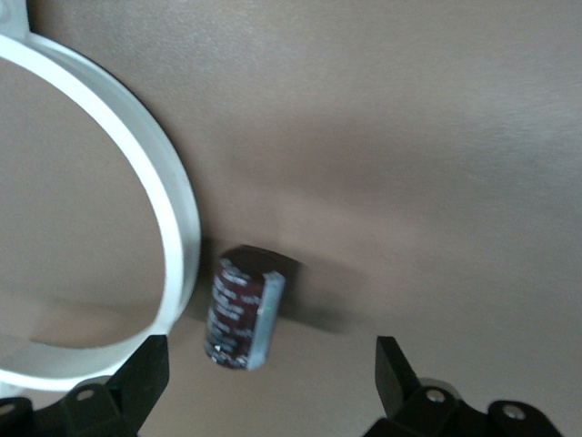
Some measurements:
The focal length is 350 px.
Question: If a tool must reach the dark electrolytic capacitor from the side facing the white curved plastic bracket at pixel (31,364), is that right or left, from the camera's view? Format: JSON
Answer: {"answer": "left"}

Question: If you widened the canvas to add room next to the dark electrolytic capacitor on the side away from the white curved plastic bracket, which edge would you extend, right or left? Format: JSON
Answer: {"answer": "right"}

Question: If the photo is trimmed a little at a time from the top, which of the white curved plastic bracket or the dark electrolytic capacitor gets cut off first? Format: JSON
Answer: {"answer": "the dark electrolytic capacitor"}

